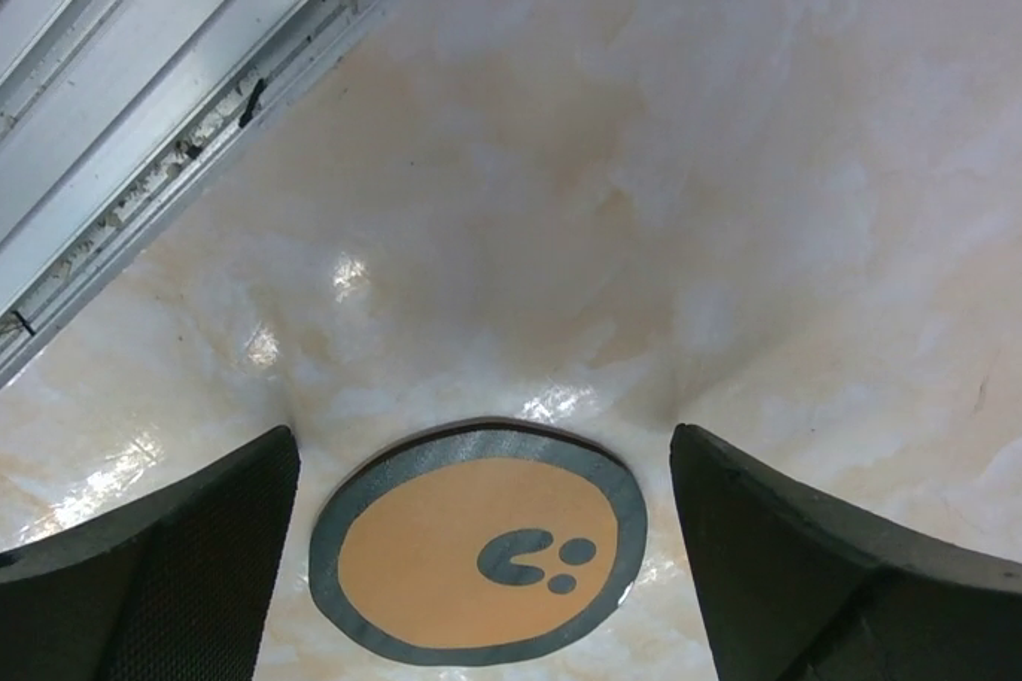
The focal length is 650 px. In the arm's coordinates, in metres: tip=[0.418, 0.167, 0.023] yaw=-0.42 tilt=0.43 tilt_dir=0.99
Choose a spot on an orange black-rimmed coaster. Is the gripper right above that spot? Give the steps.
Orange black-rimmed coaster: at (480, 532)
Where the gripper would land: (483, 431)
Error right in the image: about 0.000 m
Error up in the image: about -0.031 m
Image right, in the arm's axes = (cos(yaw), sin(yaw)) = (cos(-0.42), sin(-0.42)) = (0.913, -0.408)
Image up, in the arm's axes = (-sin(yaw), cos(yaw)) = (0.408, 0.913)
Move = error right * image right + error up * image up = 0.000 * (0.913, -0.408) + (-0.031) * (0.408, 0.913) = (-0.013, -0.028) m
Goal = tip + move = (0.418, 0.167) + (-0.013, -0.028) = (0.405, 0.139) m
Distance to move = sqrt((-0.013)^2 + (-0.028)^2) = 0.031 m
Lined up (within 0.02 m)? 0.031 >= 0.02, so no
